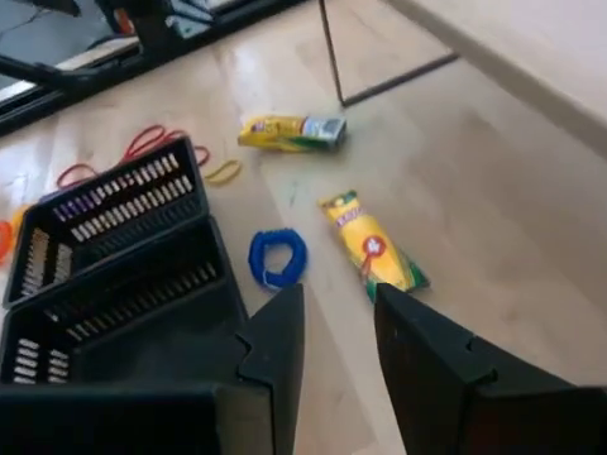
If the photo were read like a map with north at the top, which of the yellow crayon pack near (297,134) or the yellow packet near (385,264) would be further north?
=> the yellow crayon pack
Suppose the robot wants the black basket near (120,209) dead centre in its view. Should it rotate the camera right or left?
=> left
